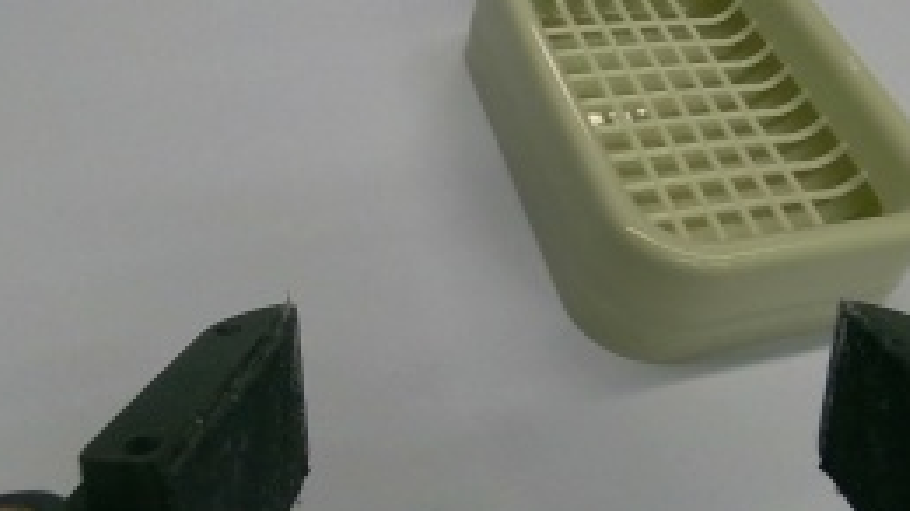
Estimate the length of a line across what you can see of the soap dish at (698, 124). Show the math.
True span ≈ 9.0 cm
Edges: (520, 190), (854, 55)
Apparent span = √((854 - 520)² + (190 - 55)²) = 360 px
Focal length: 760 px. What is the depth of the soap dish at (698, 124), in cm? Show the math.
Distance = focal length × true span / apparent span = 760 × 9.0 / 360 = 19.0 cm
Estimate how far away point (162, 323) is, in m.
0.159
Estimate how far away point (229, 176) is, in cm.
18.4
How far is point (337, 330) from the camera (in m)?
0.164
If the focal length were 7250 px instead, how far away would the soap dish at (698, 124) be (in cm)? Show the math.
Distance = focal length × true span / apparent span = 7250 × 9.0 / 360 = 181.2 cm
